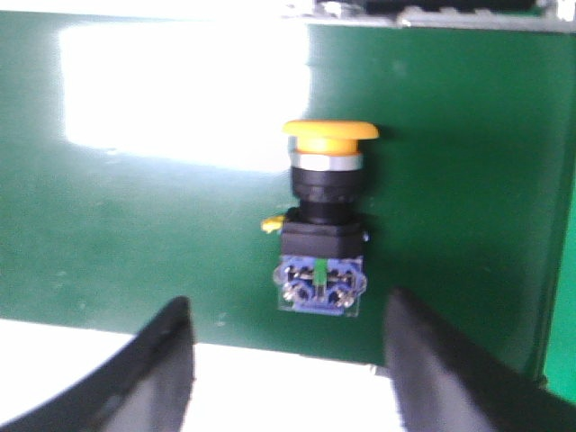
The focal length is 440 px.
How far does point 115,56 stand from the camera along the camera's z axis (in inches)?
7.76

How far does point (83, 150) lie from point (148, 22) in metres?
0.065

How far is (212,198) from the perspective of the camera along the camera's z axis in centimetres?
20.3

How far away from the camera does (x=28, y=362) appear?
260mm

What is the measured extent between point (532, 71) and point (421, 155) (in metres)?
0.054

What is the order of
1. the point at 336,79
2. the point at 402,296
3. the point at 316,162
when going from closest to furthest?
1. the point at 402,296
2. the point at 316,162
3. the point at 336,79

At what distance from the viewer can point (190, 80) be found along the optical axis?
0.642 ft

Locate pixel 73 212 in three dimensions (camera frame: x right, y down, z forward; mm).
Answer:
(-100, 3, 210)

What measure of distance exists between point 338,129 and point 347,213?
0.034 meters

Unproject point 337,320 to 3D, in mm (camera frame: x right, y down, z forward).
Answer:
(25, 54, 207)

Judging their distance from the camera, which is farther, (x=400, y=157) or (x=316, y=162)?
(x=400, y=157)

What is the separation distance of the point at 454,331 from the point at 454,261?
11.5 cm

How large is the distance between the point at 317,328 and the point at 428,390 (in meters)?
0.128

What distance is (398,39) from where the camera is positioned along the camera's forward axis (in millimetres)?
185

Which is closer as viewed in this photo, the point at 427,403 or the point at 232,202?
the point at 427,403

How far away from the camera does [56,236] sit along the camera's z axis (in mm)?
213

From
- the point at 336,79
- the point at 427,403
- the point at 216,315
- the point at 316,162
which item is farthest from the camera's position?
the point at 216,315

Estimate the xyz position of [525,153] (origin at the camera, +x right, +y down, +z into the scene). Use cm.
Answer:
(10.0, -2.2, 18.7)

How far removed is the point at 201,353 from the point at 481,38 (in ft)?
0.652

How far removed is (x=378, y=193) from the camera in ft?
0.641

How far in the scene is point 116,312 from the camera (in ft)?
0.712

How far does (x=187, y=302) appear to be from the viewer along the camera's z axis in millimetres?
107

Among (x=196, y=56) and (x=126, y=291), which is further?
(x=126, y=291)
